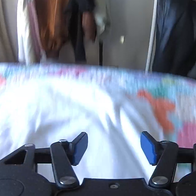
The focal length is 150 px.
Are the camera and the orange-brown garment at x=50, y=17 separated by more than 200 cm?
No.
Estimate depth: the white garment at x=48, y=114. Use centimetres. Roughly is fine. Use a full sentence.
Seen from the camera, the white garment at x=48, y=114 lies at a depth of 38 cm.
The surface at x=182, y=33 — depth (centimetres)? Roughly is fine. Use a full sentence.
The camera is separated from the surface at x=182, y=33 by 62 cm.
